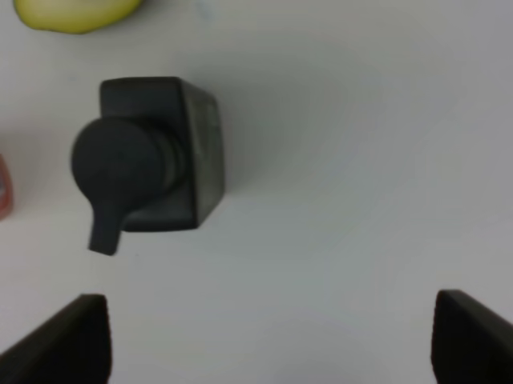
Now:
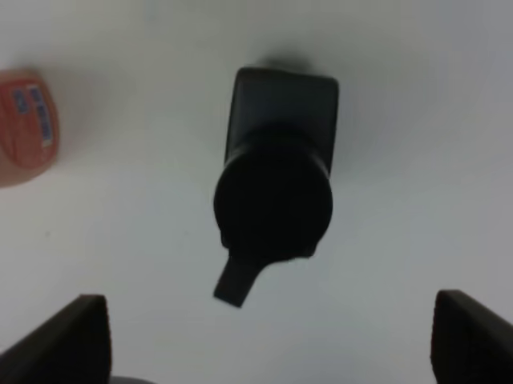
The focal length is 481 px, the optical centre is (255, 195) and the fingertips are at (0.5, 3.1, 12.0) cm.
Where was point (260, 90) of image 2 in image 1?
[119, 95]
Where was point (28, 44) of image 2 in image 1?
out of view
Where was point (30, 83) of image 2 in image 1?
out of view
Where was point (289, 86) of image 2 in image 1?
[140, 88]
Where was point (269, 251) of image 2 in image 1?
[119, 196]
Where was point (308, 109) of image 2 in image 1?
[158, 103]
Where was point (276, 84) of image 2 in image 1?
[130, 88]
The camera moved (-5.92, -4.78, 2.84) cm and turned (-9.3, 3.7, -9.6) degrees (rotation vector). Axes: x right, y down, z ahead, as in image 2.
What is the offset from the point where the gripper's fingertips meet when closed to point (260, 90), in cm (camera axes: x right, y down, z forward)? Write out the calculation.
Same point in image 1: (119, 95)
Lens distortion: small
Without the rotation = (119, 95) rotated by (9.3, -3.7, 9.6) degrees = (104, -19)
Parallax in x = 104 - 260 = -156 px
Pixels from centre = 104 - 255 = -151 px
Depth = (focal length * move right - pixels from centre * move ahead) / parallax = (481 * (-5.92) - (-151) * 2.84) / (-156) = (-2847.52 - (-428.84)) / (-156) = -2418.68 / (-156) = 15.5 cm
Right of the camera = (x - centre x) * depth / focal length = (260 - 255) * 15.5 / 481 = 0.2 cm
Down from the camera = (y - centre y) * depth / focal length = (90 - 195) * 15.5 / 481 = -3.4 cm
From the fingertips = (right, down, depth) - fingertips = (0.2, -3.4, 15.5) - (0.5, 3.1, 12.0) = (-0.3, -6.5, 3.5) cm
Would the fingertips close on that exact spot? no
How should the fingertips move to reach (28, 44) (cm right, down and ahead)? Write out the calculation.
Same point in image 1: out of view, so can't triangulate
Depth by eye: about 24.7 cm
Right of the camera: about -11.5 cm
Down from the camera: about -7.7 cm
From the fingertips = (right, down, depth) - fingertips = (-11.5, -7.7, 24.7) - (0.5, 3.1, 12.0) = (-12.0, -10.8, 12.7) cm
Would the fingertips close on that exact spot? no
